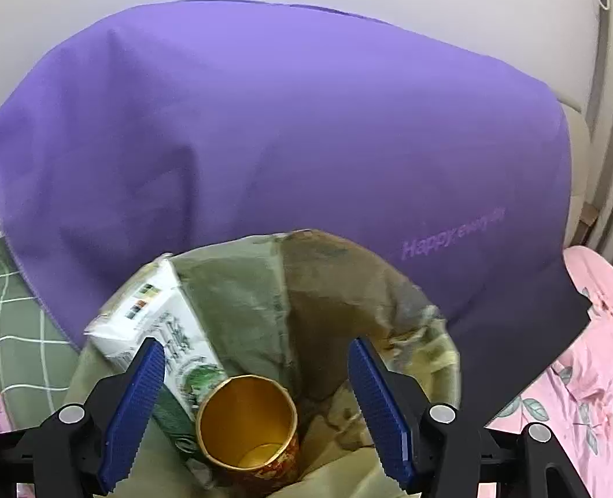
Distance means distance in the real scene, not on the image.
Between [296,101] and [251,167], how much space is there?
0.243 ft

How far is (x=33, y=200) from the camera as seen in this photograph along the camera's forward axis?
0.255 meters

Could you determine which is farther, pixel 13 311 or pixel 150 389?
pixel 13 311

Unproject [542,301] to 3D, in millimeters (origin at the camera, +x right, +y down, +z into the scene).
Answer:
(550, 115, 688)

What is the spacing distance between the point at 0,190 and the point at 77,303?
13.5cm

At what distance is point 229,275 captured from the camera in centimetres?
25.1

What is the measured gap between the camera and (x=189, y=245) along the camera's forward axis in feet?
0.952

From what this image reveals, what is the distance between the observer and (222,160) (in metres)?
0.277

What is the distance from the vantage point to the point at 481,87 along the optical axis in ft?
1.543

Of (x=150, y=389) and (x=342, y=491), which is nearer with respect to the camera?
(x=150, y=389)

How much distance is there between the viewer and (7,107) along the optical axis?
217 mm

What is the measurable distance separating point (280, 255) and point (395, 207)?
190mm

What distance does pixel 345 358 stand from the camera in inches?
9.31

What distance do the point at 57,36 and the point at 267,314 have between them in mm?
336

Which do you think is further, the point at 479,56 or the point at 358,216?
the point at 479,56

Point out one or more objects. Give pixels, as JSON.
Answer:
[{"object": "cup", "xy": [248, 430]}]

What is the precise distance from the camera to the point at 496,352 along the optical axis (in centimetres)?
56.6

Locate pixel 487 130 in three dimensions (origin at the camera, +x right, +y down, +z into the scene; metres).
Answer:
(0.280, -0.177, 0.475)
